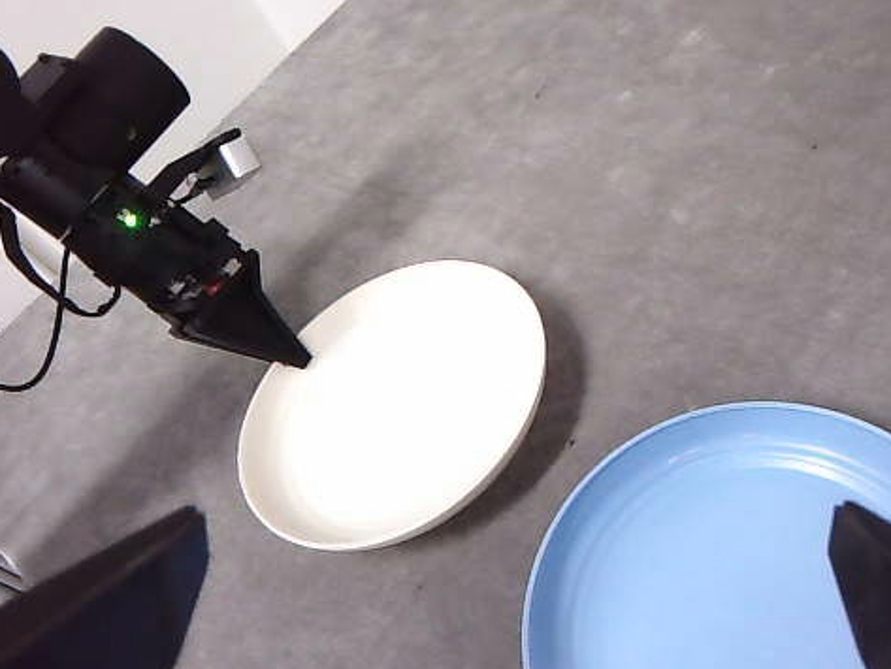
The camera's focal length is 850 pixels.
With respect to the TCP, which is closer, the white plate at <398, 407> or the blue plate at <767, 596>? Answer: the blue plate
